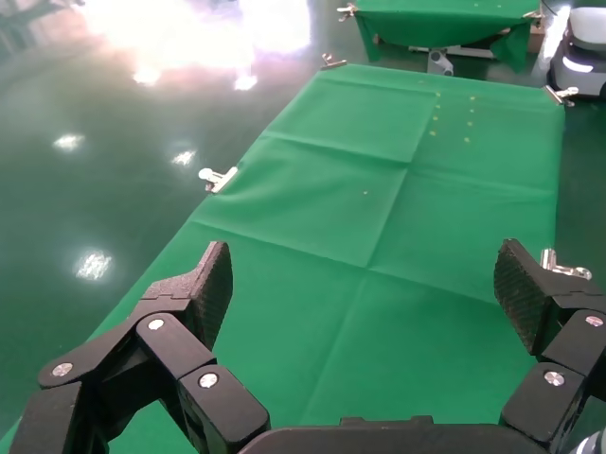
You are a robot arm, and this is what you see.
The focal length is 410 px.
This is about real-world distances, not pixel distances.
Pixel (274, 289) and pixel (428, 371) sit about 26 cm from each other.
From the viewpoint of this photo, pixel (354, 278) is 66 cm away.
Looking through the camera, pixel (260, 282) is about 66 cm away.
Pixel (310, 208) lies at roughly 79 cm from the camera.
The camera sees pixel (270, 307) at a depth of 63 cm.
